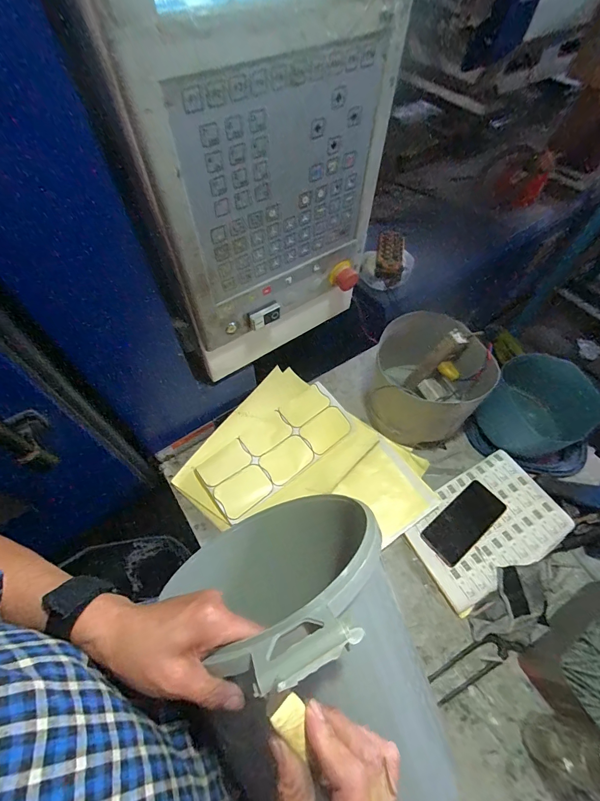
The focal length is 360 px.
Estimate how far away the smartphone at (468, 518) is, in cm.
68.6
